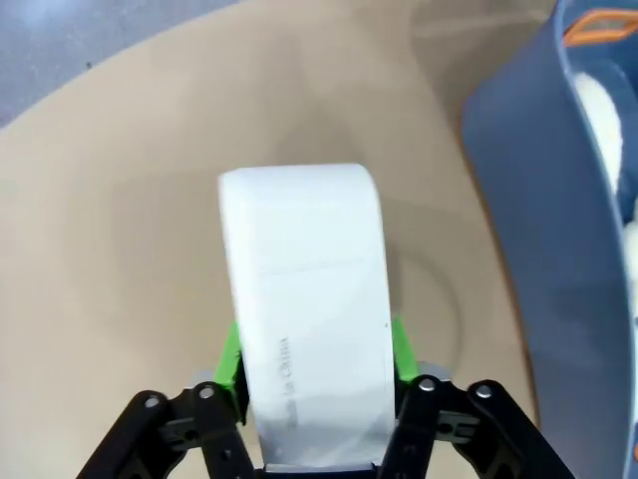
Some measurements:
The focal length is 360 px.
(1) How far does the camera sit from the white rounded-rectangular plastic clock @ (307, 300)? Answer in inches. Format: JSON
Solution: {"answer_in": 4.3}
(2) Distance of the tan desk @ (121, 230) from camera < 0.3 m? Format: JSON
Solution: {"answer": true}
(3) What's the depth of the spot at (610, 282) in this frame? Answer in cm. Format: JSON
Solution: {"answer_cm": 10.1}
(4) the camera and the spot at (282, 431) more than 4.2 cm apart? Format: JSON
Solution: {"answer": true}
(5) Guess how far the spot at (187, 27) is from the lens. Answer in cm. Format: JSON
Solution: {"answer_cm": 16.6}
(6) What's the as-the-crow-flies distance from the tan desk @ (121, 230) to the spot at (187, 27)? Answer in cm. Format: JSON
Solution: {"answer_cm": 11.6}
